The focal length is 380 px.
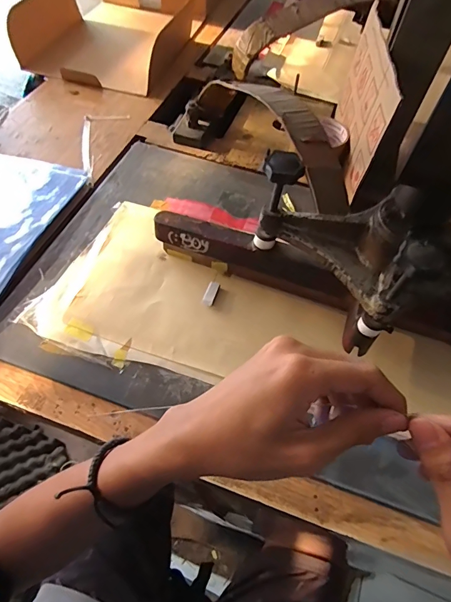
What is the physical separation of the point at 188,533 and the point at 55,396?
2.883 ft

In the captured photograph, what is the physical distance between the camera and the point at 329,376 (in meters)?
0.203

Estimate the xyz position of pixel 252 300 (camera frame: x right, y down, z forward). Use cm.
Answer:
(3.0, 0.0, 44.5)

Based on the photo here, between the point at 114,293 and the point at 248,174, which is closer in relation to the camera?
the point at 114,293

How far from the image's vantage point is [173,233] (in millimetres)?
432

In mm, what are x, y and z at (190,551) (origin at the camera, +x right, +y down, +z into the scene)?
(-98, 694, 1025)

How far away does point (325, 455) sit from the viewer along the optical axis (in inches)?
8.05

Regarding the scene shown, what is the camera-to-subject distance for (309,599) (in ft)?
1.340

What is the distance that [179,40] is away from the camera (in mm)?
786

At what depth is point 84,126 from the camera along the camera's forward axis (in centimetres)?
63.4

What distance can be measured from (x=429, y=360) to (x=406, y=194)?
198 millimetres

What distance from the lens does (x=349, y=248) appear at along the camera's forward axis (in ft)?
1.211

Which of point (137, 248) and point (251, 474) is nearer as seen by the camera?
point (251, 474)

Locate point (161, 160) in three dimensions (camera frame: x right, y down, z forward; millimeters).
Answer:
(-98, -213, 590)

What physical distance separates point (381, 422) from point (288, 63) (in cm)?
81.6

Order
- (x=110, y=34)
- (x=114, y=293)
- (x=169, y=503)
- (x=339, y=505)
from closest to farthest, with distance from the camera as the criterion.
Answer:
(x=339, y=505) → (x=114, y=293) → (x=169, y=503) → (x=110, y=34)

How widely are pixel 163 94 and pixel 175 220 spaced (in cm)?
40.0

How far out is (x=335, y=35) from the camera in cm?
89.7

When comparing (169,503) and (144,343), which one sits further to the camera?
(169,503)

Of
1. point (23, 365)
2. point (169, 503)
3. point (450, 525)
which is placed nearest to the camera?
point (450, 525)

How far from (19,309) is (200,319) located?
0.652 ft

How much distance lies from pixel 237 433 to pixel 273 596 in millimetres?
338

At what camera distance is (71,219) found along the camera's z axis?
1.636 ft
